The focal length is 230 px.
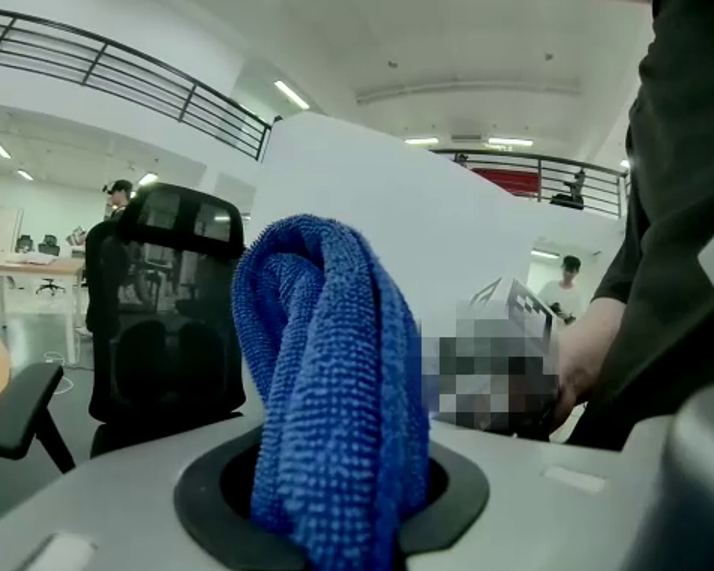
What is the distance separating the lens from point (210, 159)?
9.103 feet

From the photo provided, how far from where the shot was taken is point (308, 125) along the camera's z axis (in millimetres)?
2985

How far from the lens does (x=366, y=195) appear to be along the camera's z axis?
2.46 m

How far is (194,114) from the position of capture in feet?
7.82

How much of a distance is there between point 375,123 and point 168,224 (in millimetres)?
6717

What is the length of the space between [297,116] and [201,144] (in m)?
1.58

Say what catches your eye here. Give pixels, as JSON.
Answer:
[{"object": "blue cloth", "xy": [324, 358]}]

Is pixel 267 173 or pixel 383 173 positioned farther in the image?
pixel 267 173

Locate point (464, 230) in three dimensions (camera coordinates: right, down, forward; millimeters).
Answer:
(1011, -522, 2047)

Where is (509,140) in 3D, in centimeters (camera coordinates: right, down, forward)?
(392.8, -366.8, 475.4)

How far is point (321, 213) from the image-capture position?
2684mm

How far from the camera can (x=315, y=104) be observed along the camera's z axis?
13.461 ft

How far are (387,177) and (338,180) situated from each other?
0.62 metres

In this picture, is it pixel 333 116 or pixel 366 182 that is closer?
pixel 366 182

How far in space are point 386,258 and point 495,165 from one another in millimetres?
2918

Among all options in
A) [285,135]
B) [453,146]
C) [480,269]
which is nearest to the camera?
[480,269]

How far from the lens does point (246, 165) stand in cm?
329.9

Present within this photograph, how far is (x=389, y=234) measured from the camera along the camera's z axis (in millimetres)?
2331
